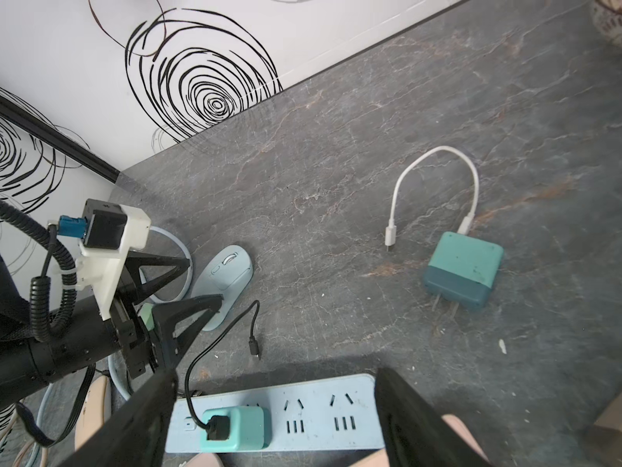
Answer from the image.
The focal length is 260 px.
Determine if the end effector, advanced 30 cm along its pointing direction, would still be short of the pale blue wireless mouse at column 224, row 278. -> nope
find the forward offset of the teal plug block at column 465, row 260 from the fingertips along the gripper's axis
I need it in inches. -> 4.2 in
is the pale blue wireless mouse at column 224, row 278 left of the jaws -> yep
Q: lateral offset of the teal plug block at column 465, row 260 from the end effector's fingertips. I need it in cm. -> right 14.3 cm
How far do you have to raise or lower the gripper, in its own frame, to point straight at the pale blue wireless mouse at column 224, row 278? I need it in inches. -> down 4.0 in
